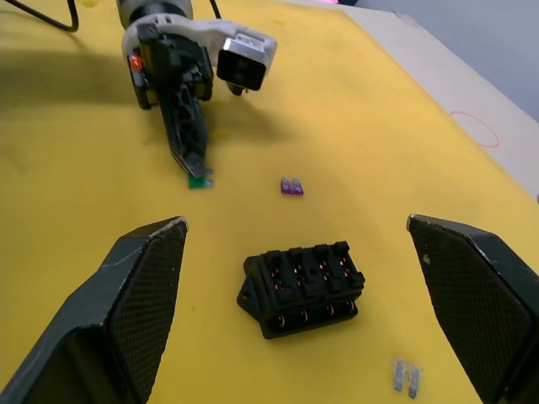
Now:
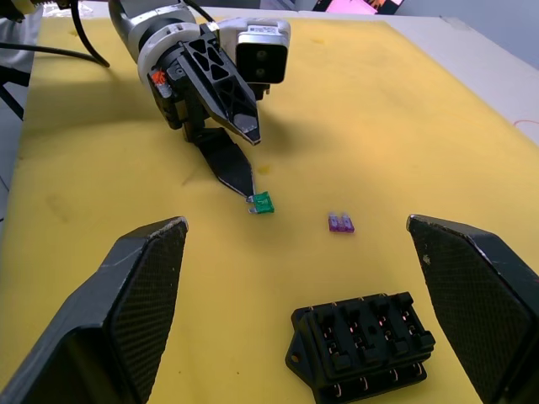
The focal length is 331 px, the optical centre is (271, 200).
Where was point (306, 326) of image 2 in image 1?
[256, 269]
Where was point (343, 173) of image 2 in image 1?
[295, 144]
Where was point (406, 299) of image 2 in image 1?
[343, 246]
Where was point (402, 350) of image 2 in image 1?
[338, 286]
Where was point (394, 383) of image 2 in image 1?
[330, 317]
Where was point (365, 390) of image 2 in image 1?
[305, 321]
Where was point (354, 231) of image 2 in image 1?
[304, 194]
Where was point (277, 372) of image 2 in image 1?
[229, 311]
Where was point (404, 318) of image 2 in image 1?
[341, 263]
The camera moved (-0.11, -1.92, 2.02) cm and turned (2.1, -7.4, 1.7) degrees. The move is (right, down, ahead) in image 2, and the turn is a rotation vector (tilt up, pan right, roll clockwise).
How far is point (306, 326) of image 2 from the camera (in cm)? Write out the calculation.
In image 1: (256, 269)
Lens distortion: small
Corrected for the turn = (256, 269) rotated by (-2.1, 7.4, -1.7) degrees = (301, 282)
Disparity in y = 282 - 326 = -44 px
Pixels from centre = 282 - 200 = 82 px
Depth = (focal length · move down - pixels from centre · move ahead) / disparity = (331 · (-1.92) - 82 · 2.02) / (-44) = (-635.52 - 165.64) / (-44) = -801.16 / (-44) = 18.2 cm
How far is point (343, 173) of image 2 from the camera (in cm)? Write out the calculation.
In image 1: (295, 144)
Lens distortion: small
Corrected for the turn = (295, 144) rotated by (-2.1, 7.4, -1.7) degrees = (337, 154)
Disparity in y = 154 - 173 = -19 px
Pixels from centre = 154 - 200 = -46 px
Depth = (focal length · move down - pixels from centre · move ahead) / disparity = (331 · (-1.92) - (-46) · 2.02) / (-19) = (-635.52 - (-92.92)) / (-19) = -542.6 / (-19) = 28.6 cm
